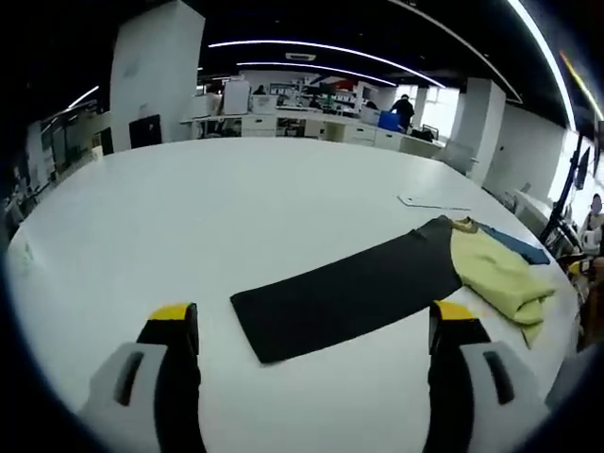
The white table at pixel (190, 208) vs the strip at pixel (429, 201): is the first one nearer the camera? Format: JSON
Answer: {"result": true}
Find the depth of the black sleeve at pixel (344, 295). (Unit: millimetres) Format: JSON
Answer: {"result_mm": 218}
Please report the distance between the lens and the spot at pixel (424, 215). (Unit: millimetres) Format: JSON
Answer: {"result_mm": 408}
